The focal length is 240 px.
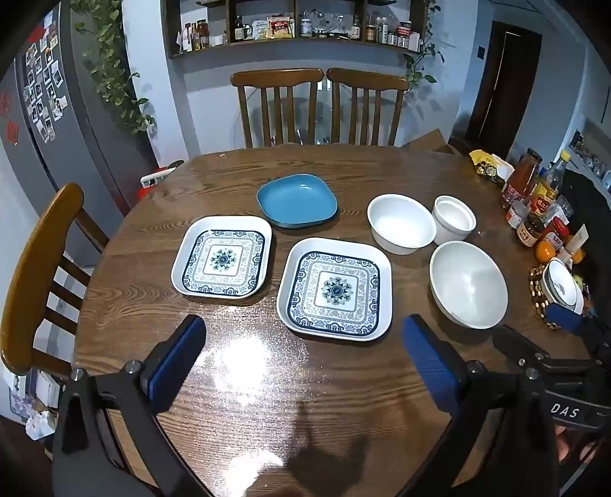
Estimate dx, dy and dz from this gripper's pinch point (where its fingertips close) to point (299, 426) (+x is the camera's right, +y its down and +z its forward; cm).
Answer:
(-0.8, 16.1, 7.5)

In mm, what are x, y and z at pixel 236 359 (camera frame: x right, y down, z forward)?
(-85, 133, 253)

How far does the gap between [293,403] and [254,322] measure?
0.374 feet

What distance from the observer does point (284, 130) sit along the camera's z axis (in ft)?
3.686

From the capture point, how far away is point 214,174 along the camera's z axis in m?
0.492

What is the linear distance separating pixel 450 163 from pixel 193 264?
0.700m

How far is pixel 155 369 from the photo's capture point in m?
0.062

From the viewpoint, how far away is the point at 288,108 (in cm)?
100.4

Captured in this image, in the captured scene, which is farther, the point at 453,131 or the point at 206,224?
the point at 453,131

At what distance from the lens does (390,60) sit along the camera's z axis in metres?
0.928

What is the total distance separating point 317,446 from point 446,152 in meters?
1.710

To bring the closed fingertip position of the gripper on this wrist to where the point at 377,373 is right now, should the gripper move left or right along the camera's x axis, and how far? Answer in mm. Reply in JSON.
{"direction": "right", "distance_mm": 84}

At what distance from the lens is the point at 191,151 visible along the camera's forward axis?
1.193 metres

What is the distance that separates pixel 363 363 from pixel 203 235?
1.028ft

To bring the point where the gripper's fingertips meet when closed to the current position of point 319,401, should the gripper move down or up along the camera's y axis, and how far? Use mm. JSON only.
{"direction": "down", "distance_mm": 136}

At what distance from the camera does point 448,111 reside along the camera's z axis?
1.159 metres

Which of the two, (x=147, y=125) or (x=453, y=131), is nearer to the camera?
(x=147, y=125)

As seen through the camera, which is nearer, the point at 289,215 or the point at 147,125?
the point at 289,215

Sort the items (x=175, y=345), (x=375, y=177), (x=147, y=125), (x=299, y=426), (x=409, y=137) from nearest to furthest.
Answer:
(x=175, y=345), (x=299, y=426), (x=375, y=177), (x=147, y=125), (x=409, y=137)

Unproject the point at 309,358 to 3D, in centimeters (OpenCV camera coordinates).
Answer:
(0.2, 12.9, 25.8)

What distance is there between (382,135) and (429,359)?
1.504 meters

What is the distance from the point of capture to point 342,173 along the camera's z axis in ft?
1.605

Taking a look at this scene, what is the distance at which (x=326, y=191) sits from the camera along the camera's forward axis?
41.4 centimetres

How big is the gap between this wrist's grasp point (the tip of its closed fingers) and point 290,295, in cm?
18.0

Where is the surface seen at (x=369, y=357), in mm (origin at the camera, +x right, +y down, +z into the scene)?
(76, 131, 258)

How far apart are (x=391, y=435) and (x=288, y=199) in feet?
1.328

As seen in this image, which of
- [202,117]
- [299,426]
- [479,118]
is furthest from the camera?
[479,118]
